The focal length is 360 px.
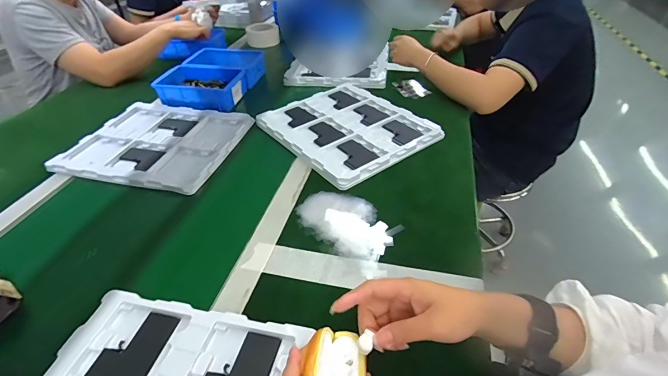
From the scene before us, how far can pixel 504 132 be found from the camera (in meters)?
1.009

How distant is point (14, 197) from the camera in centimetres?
66.4

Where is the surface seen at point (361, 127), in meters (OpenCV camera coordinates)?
(0.059, -0.132, 0.783)

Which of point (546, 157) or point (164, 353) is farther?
point (546, 157)

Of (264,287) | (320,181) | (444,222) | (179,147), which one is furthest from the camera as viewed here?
(179,147)

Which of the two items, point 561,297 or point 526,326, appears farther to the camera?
point 561,297

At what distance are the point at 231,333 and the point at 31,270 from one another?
1.124 ft

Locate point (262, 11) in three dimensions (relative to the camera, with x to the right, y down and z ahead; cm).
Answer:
(-27.3, -66.9, 135.4)

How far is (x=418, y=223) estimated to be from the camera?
56.3cm

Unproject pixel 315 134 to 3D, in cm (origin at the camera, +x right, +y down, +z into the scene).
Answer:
(-3.9, -11.6, 76.9)

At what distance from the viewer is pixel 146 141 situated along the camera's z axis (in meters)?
0.771

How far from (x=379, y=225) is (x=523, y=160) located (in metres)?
0.679

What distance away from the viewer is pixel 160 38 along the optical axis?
104.2 centimetres

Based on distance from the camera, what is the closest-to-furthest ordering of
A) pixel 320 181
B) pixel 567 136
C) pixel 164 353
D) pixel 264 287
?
pixel 164 353 < pixel 264 287 < pixel 320 181 < pixel 567 136

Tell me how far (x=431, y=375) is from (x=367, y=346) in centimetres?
9.7

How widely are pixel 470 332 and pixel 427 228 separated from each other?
0.236 metres

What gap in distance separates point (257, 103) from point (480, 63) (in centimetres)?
70.5

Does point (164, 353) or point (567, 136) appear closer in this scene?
point (164, 353)

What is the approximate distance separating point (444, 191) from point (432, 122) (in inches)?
8.38

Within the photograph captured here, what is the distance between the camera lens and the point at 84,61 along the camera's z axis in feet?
3.201

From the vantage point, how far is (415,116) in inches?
31.28

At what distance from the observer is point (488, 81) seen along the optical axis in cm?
84.0

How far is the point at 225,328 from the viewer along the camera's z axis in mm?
419
